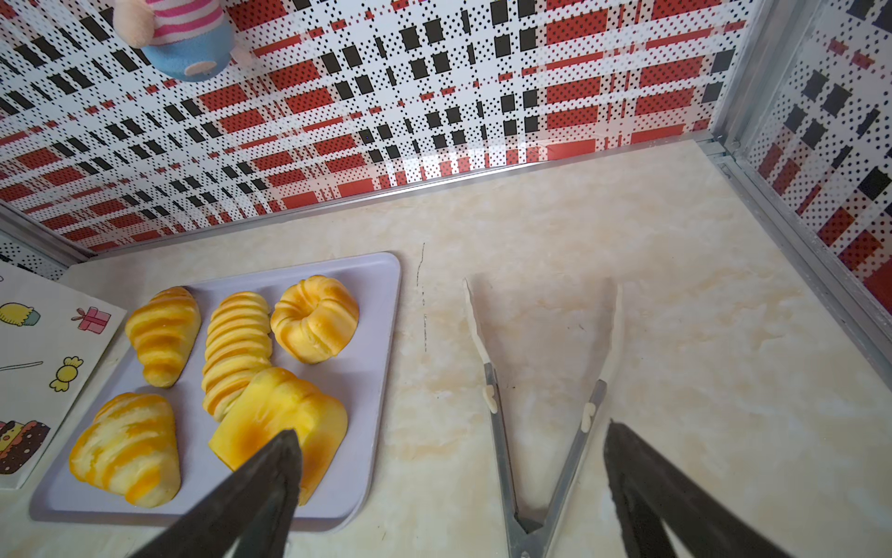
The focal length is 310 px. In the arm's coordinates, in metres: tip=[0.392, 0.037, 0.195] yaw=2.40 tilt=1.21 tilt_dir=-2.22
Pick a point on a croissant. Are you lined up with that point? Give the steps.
Croissant: pixel (125, 458)
Spot straight below the gripper: (509, 524)
Offset right in the picture ≈ -0.351 m
Offset up in the picture ≈ 0.049 m
Picture right, in the arm's axes = (cos(yaw), sin(yaw)) = (cos(2.40), sin(2.40)) = (-0.737, 0.675)
Picture up, in the arm's axes = (-sin(yaw), cos(yaw)) = (-0.675, -0.737)
Move = offset right · picture right + offset up · picture up = -0.351 · (-0.737, 0.675) + 0.049 · (-0.675, -0.737) = (0.226, -0.273) m
Goal = tip + move = (0.392, 0.037) + (0.226, -0.273) = (0.618, -0.236) m
Length of the move = √(0.226² + (-0.273)²) = 0.354 m
Lined up (within 0.02 m)? 0.354 ≥ 0.02, so no
